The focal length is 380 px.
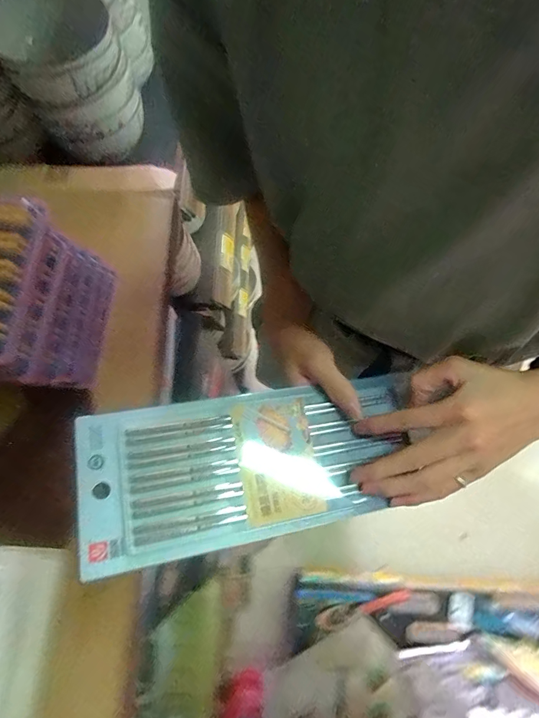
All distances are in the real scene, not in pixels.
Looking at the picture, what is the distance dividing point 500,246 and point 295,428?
0.654 ft

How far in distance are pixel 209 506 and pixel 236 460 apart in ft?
0.13

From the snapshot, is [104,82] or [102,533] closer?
[102,533]

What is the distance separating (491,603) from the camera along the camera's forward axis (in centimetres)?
109.1

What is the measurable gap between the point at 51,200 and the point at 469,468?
45.6 centimetres

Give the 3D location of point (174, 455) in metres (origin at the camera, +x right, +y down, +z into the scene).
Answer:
(-0.075, 0.076, 0.303)

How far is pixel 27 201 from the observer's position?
25.8 cm

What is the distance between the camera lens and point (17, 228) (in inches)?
9.90

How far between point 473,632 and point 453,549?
24.1 cm

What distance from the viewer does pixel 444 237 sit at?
0.25 m

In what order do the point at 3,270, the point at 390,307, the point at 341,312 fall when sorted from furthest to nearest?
the point at 341,312 > the point at 390,307 > the point at 3,270

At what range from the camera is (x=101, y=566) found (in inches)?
10.62

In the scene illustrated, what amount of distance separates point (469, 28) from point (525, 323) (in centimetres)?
20.3

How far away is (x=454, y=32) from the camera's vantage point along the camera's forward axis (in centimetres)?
16.9

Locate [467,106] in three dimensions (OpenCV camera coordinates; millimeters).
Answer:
(98, -124, 189)

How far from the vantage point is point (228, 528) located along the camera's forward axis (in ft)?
0.96

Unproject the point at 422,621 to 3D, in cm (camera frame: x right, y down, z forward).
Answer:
(43.4, 74.6, 109.1)

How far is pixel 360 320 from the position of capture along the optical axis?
1.183 ft

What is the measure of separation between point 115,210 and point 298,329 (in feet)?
0.73

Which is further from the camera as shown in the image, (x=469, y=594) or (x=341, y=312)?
(x=469, y=594)

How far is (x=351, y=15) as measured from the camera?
0.19 meters

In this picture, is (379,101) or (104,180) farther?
(104,180)

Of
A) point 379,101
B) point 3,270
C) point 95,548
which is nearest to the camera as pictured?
point 379,101
